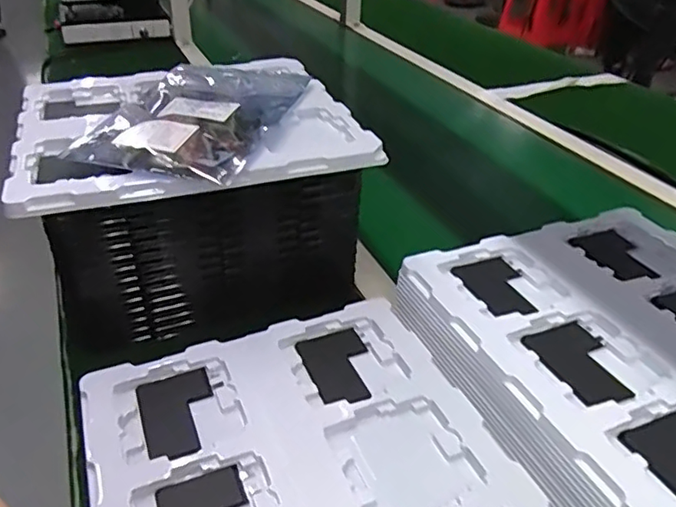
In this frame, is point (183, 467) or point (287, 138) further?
point (287, 138)

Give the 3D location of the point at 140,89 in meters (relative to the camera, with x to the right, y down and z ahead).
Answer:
(-0.218, -0.180, 0.614)

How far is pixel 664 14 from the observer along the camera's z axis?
111.4 cm

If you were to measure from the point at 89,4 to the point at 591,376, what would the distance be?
1.150 meters

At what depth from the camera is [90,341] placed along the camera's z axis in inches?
20.92

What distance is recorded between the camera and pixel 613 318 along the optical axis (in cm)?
49.8

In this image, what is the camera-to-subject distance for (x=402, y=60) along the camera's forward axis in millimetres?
1438

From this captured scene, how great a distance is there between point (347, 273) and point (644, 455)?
29.2 cm

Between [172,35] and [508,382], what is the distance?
109.9cm

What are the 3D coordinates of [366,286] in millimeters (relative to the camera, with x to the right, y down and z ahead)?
(28, 34, 606)

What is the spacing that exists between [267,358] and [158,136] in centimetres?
21.1

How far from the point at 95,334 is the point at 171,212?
0.517ft

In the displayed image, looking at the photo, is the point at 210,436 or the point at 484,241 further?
the point at 484,241

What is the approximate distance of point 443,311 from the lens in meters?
0.491

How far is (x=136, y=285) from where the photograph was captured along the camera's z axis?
503 millimetres

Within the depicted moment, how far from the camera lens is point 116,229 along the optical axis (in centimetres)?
45.6

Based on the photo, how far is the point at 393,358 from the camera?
0.490 metres

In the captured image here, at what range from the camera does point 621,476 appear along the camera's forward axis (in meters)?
0.373

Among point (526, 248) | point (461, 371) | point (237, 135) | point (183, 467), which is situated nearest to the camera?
point (183, 467)

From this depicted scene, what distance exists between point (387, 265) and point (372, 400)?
0.571 ft

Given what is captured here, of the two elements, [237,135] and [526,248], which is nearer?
[237,135]

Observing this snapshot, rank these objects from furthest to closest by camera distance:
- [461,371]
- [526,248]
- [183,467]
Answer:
[526,248], [461,371], [183,467]

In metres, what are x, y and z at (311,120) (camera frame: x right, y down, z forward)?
(-0.028, -0.132, 0.574)
